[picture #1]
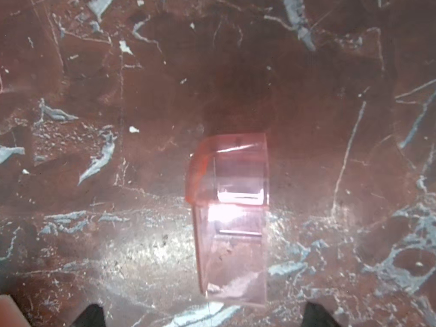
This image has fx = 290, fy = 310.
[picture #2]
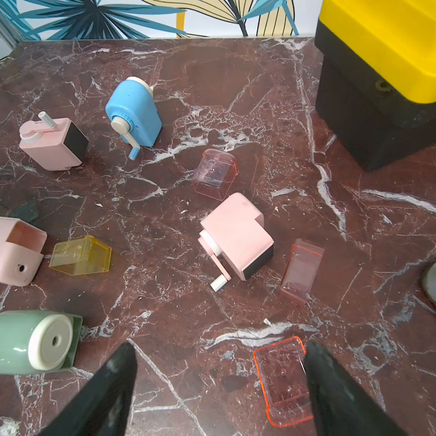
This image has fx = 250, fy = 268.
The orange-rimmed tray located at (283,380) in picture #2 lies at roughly 25.9 cm from the camera.
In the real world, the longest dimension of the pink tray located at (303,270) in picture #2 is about 5.7 cm.
